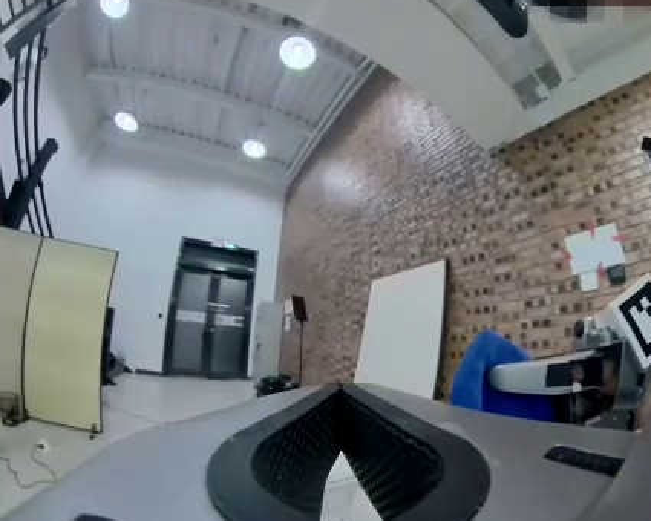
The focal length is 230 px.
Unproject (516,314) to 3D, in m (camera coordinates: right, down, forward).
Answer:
(1.147, 0.320, 1.119)

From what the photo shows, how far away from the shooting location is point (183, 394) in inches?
128.71

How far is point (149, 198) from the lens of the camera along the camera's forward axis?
4824mm

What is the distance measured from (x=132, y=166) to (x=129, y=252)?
86.85 inches

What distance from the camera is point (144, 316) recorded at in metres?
4.315

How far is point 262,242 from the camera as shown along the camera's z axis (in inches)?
240.43

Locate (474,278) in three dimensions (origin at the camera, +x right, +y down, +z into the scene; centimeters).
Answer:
(103.4, 11.7, 143.8)

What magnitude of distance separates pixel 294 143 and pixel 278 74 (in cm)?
194.7

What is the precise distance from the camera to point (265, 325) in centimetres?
479.4

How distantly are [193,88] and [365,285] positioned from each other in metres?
5.426

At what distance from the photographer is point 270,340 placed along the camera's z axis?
471.7 centimetres

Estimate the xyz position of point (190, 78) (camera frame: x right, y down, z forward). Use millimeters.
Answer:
(-2928, -3913, 3940)

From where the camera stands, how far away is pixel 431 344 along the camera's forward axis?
1442 mm

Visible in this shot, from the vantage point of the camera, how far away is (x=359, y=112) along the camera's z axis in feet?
11.721

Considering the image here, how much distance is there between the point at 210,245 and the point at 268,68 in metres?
4.162

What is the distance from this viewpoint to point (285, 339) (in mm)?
4502

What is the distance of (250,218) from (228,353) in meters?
3.477

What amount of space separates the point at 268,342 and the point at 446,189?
4357mm

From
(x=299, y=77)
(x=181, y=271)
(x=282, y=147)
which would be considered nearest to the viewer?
(x=299, y=77)

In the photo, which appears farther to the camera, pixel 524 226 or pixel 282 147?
pixel 282 147

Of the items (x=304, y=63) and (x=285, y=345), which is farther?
(x=285, y=345)

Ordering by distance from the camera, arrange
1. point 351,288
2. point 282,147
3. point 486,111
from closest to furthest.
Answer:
point 486,111
point 351,288
point 282,147

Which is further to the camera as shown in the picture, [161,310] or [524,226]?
[161,310]
